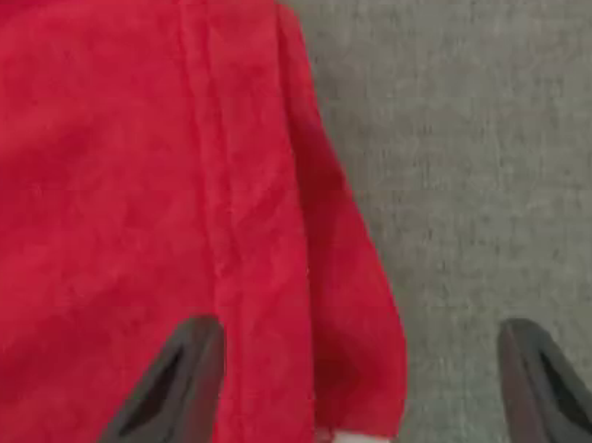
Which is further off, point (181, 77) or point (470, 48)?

Point (470, 48).

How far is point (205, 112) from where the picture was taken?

130 mm.

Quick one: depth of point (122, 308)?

129 mm.

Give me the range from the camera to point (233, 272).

125 mm.

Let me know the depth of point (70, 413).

128 mm.

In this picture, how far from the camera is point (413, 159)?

147 mm.

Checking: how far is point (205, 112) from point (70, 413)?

58 mm.

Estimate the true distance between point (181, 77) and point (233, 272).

37 mm.

